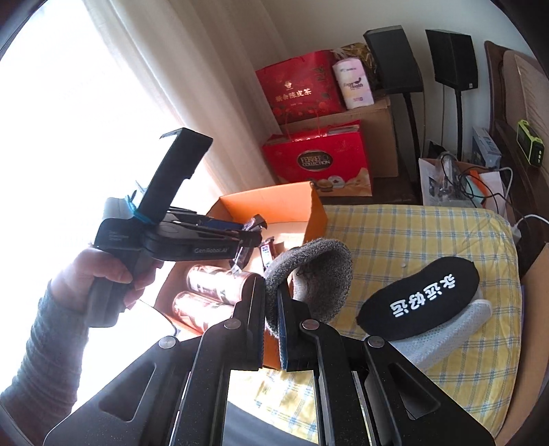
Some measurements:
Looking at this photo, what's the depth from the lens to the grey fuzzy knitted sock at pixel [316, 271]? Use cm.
~13.9 cm.
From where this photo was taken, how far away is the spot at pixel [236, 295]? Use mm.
~309 mm.
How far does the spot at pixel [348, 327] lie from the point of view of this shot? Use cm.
~25.6 cm.
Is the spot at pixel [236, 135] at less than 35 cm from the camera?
No.
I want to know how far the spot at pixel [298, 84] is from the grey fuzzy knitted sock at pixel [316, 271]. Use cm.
~59.5 cm.
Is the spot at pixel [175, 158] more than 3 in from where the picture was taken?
Yes.
